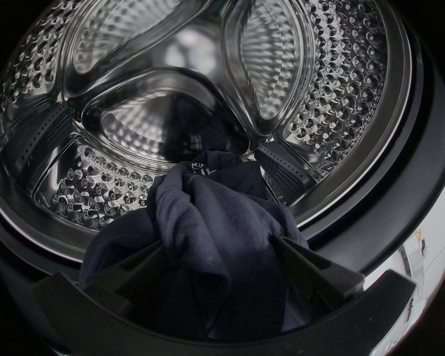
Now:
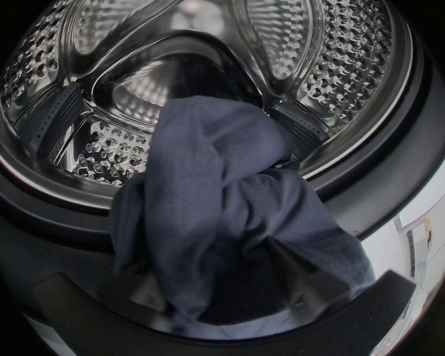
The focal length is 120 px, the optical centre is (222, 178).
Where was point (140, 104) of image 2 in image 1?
[128, 132]
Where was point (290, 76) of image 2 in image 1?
[277, 116]
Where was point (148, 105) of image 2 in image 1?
[136, 135]
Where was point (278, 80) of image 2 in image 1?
[265, 120]
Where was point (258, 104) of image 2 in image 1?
[244, 143]
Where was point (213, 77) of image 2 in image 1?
[201, 115]
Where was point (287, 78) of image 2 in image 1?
[274, 118]
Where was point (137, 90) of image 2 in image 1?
[127, 118]
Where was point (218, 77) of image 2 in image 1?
[206, 115]
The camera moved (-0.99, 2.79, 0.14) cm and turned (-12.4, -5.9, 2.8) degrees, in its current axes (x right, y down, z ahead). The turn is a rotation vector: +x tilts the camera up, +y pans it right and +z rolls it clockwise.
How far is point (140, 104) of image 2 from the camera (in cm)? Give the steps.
Match in image 1: (128, 132)
Lens distortion: too large to triangulate
Depth by eye ≈ 19.7 cm
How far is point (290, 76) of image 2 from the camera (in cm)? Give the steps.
Match in image 1: (277, 116)
Lens distortion: too large to triangulate
Depth by eye ≈ 20.2 cm
